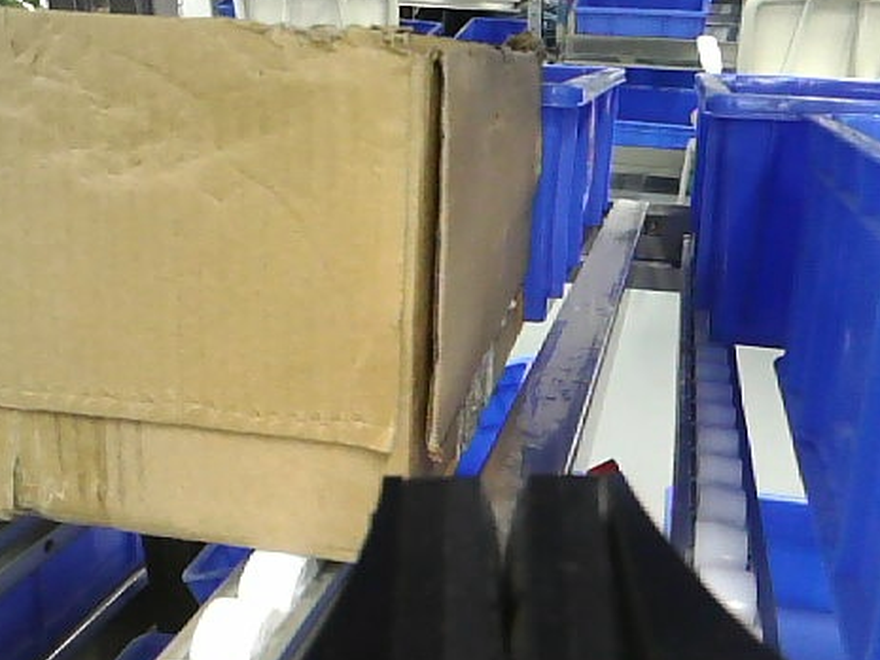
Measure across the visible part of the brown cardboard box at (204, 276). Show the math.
Real size ≈ 19.8 cm
Opposite edges: (189, 536), (220, 21)
Apparent size = √((220 − 189)² + (536 − 21)²) = 516 px
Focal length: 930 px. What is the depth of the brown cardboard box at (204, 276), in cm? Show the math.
Distance from the camera = focal length × real size ÷ apparent size = 930 × 19.8 ÷ 516 = 35.7 cm
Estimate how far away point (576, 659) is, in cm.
8.1
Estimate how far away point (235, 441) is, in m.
0.35
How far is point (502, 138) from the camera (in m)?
0.45
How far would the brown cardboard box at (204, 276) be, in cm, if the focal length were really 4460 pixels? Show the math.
Distance from the camera = focal length × real size ÷ apparent size = 4460 × 19.8 ÷ 516 = 171.1 cm
